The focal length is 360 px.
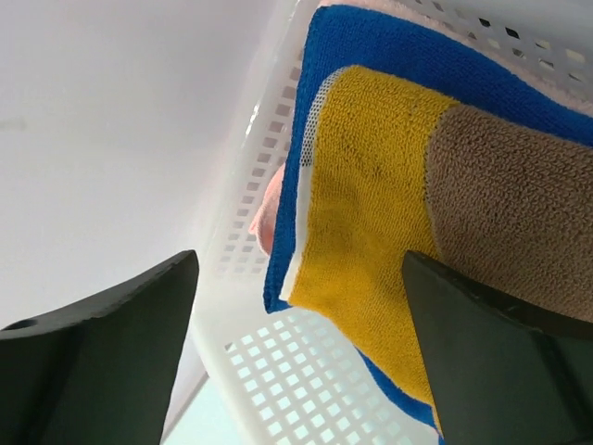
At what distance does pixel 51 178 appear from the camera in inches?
7.06

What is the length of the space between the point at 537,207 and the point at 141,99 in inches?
6.75

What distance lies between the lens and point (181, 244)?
276mm

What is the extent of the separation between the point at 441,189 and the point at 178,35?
13.2 centimetres

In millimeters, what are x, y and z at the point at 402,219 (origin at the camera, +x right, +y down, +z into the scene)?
(38, -2, 136)

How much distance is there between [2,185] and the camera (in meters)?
0.17

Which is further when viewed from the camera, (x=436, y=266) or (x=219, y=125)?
(x=219, y=125)

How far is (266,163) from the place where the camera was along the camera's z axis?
215 millimetres

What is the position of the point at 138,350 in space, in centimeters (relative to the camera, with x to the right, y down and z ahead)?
(-4.2, 3.3, 9.4)

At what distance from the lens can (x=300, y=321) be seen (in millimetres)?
270

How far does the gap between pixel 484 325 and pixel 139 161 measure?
0.19 meters

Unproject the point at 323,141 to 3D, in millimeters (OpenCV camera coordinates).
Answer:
(9, -32, 141)

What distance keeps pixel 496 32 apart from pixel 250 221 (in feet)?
0.56

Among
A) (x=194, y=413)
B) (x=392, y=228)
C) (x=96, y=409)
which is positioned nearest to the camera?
(x=96, y=409)

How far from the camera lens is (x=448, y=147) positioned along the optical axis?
0.11 meters

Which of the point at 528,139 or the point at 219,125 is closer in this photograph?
the point at 528,139

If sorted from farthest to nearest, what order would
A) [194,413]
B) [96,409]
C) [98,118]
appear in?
[194,413] > [98,118] > [96,409]

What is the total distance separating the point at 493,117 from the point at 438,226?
0.04m

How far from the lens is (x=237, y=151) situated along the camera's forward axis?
0.22m

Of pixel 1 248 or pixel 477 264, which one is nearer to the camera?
pixel 477 264

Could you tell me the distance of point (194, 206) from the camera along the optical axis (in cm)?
25.0

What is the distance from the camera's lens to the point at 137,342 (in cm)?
9.3

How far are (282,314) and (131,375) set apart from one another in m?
0.18
